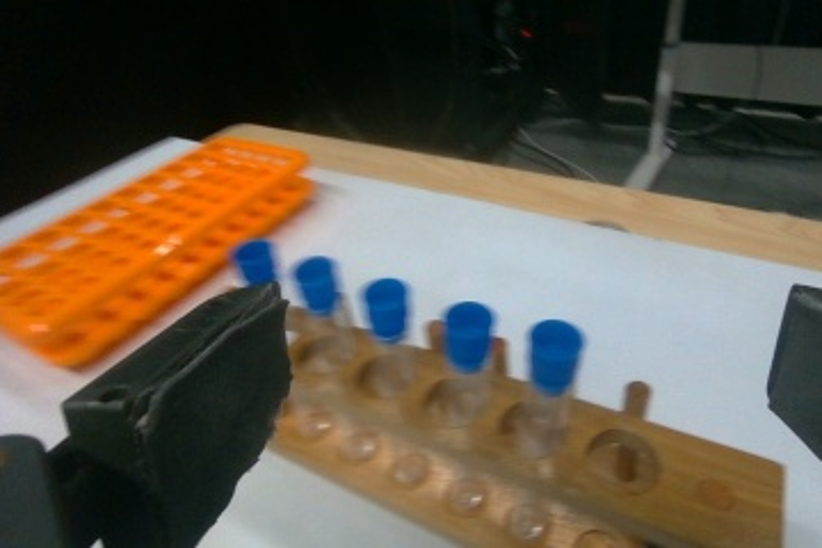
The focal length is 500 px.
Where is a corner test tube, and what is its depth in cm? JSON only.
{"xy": [555, 336], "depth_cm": 14.6}
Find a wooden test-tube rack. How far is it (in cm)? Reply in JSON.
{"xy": [640, 485], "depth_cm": 15.4}
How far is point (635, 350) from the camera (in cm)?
29.7
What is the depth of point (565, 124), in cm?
203.1
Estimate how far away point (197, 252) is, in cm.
38.2
